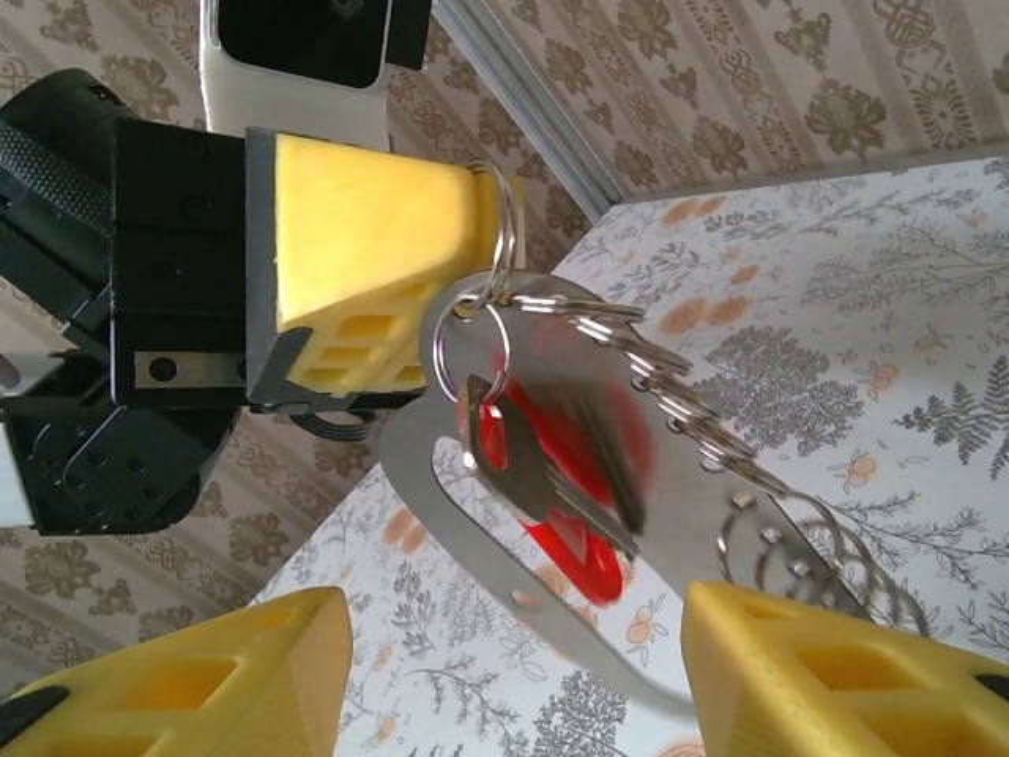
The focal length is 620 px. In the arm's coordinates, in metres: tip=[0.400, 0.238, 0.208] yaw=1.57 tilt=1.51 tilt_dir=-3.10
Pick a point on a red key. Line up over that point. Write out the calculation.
Red key: at (580, 544)
Spot straight below the gripper: below the image
Error right in the image ≈ 0.008 m
Error up in the image ≈ 0.017 m
Image right, in the arm's axes = (cos(yaw), sin(yaw)) = (cos(1.57), sin(1.57)) = (0.001, 1.000)
Image up, in the arm's axes = (-sin(yaw), cos(yaw)) = (-1.000, 0.001)
Move = error right · image right + error up · image up = 0.008 · (0.001, 1.000) + 0.017 · (-1.000, 0.001) = (-0.017, 0.008) m
Target = tip + move = (0.400, 0.238) + (-0.017, 0.008) = (0.383, 0.246) m
Distance to move = √((-0.017)² + 0.008²) = 0.019 m
Already lined up (within 0.02 m)? 0.019 < 0.02, so yes
